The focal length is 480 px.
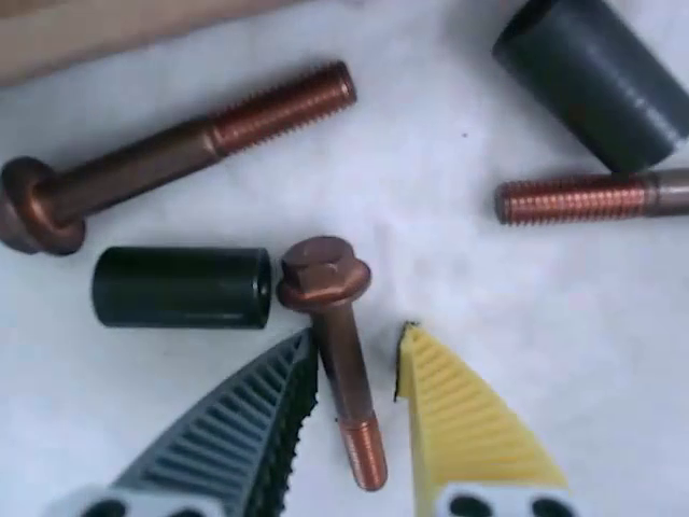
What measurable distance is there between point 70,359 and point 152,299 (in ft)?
0.15

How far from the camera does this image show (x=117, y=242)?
0.388ft

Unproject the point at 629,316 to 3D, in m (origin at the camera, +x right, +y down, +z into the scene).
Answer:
(0.072, 0.014, 0.123)

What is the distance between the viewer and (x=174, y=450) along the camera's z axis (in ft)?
0.29

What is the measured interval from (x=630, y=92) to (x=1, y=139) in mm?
132

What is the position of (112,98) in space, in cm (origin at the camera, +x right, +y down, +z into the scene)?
(-5.1, -3.5, 10.7)

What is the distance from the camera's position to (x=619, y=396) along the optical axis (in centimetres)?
13.1

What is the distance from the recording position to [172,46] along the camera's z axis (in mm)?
103

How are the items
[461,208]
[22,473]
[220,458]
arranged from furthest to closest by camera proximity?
[22,473]
[461,208]
[220,458]

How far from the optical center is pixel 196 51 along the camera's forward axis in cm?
10.3

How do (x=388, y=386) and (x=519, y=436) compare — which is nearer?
(x=519, y=436)

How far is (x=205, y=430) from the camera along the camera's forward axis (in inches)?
3.68

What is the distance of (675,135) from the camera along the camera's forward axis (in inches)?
3.59

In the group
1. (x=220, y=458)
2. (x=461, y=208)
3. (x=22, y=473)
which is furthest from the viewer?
(x=22, y=473)

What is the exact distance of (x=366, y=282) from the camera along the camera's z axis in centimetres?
10.7

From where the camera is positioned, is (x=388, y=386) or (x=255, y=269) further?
(x=388, y=386)

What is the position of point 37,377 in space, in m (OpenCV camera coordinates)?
(-0.084, 0.032, 0.133)

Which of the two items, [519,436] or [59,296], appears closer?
[519,436]

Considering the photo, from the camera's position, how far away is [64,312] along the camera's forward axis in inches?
4.93

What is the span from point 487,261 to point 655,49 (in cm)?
5.6

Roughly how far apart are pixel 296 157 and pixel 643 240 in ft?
0.28

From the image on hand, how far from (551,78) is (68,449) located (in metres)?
0.16

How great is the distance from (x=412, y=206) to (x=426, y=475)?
0.06 m
